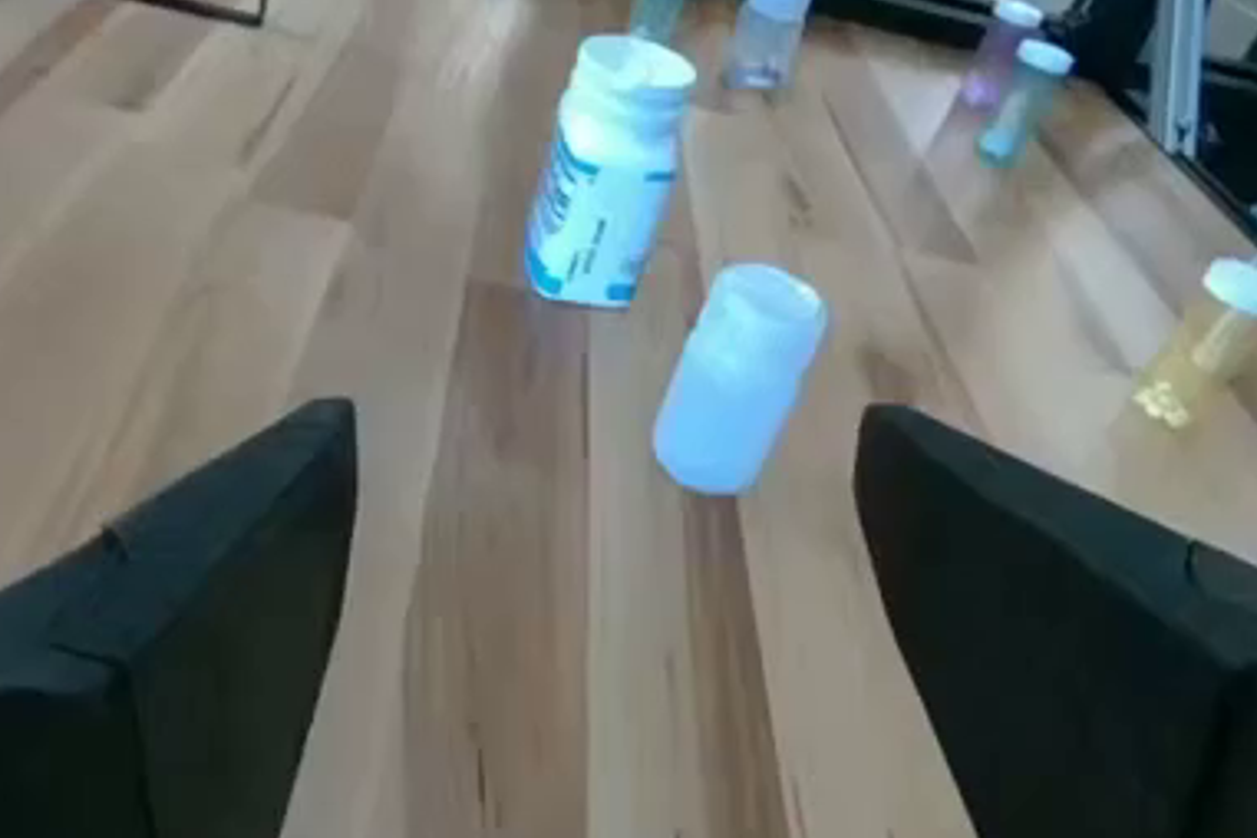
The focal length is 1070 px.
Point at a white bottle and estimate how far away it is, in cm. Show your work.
Position in the image: (608, 179)
Endpoints: (553, 158), (671, 188)
Span in pixels = √((671 − 553)² + (188 − 158)²) = 122 px
Actual span ≈ 4.0 cm
Depth = focal length × actual span / span in pixels = 1070 × 4.0 / 122 = 35.1 cm
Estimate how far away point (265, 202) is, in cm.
38.2
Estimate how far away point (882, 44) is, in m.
0.70
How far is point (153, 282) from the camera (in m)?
0.33
